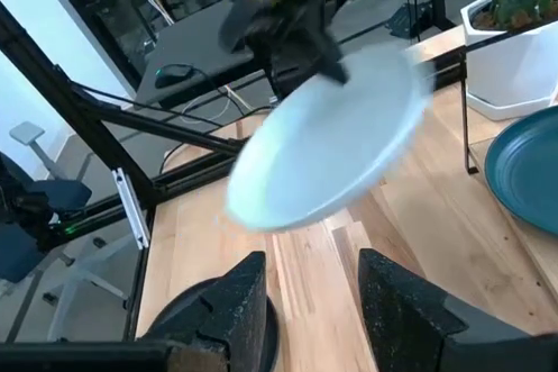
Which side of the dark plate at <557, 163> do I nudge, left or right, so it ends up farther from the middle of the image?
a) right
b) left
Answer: b) left
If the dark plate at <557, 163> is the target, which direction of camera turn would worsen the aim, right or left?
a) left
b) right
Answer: a) left
